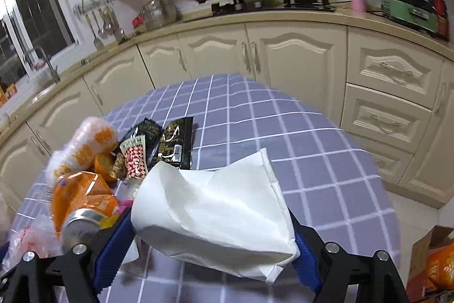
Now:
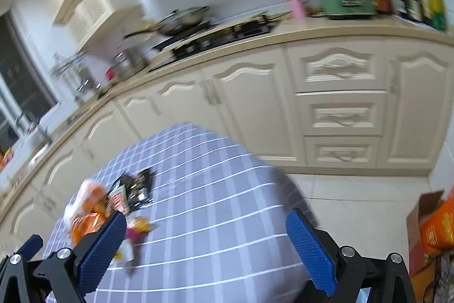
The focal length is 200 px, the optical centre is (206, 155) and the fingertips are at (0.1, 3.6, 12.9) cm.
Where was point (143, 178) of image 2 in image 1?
[178, 130]
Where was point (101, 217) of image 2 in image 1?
[102, 180]
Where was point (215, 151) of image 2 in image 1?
[292, 114]
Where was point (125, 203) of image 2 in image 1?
[142, 163]
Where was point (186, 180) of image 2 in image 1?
[246, 146]
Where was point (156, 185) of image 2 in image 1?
[197, 144]
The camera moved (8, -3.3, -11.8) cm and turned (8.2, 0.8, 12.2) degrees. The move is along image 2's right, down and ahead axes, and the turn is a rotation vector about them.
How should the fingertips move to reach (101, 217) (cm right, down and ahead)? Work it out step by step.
Same point in image 1: (102, 180)
Lens distortion: too large to triangulate
Depth by eye ≈ 30.6 cm
Right of the camera ≈ -18.6 cm
Down from the camera ≈ 11.0 cm
From the fingertips = (right, down, depth) − fingertips = (-18.6, 11.0, 30.6) − (0.1, 3.6, 12.9) = (-18.7, 7.4, 17.7) cm
Between the fingers? no
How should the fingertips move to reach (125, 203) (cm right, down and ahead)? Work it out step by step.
Same point in image 1: (142, 163)
Lens distortion: too large to triangulate
Depth by eye ≈ 34.4 cm
Right of the camera ≈ -15.3 cm
Down from the camera ≈ 9.0 cm
From the fingertips = (right, down, depth) − fingertips = (-15.3, 9.0, 34.4) − (0.1, 3.6, 12.9) = (-15.4, 5.4, 21.5) cm
Between the fingers? no
